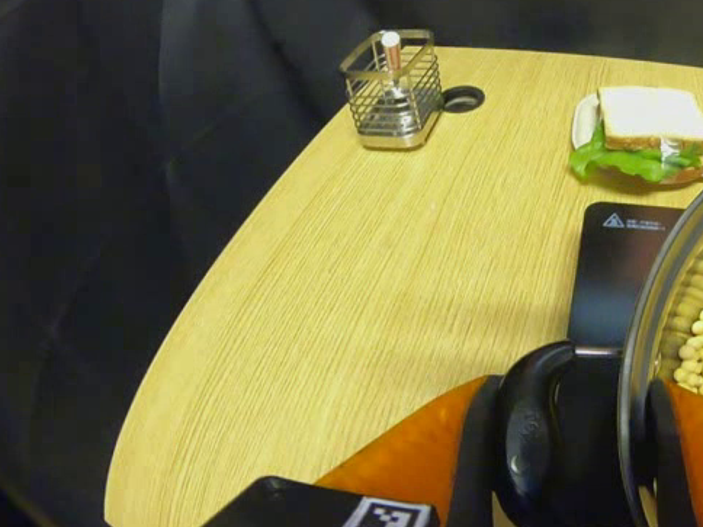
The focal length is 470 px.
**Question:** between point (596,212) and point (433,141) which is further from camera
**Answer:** point (433,141)

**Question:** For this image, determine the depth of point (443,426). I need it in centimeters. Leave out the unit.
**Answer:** 12.4

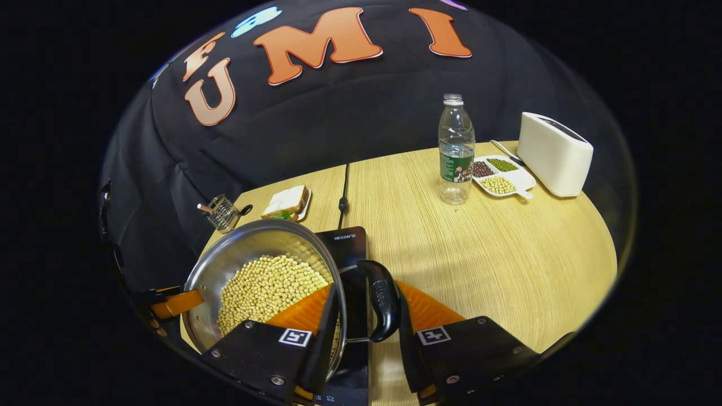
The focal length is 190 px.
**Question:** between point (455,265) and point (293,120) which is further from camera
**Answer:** point (293,120)

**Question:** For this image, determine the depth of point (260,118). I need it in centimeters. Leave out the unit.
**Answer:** 46.4

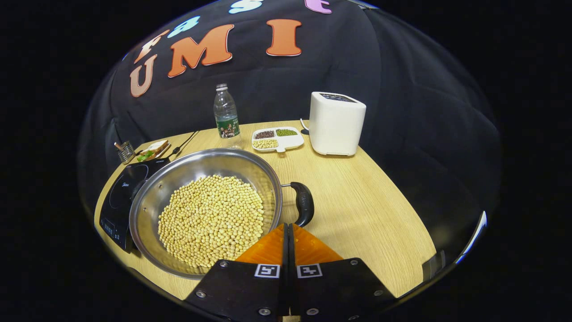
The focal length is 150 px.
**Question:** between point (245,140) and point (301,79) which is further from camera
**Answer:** point (301,79)

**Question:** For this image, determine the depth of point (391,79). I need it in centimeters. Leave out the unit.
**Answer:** 44.1

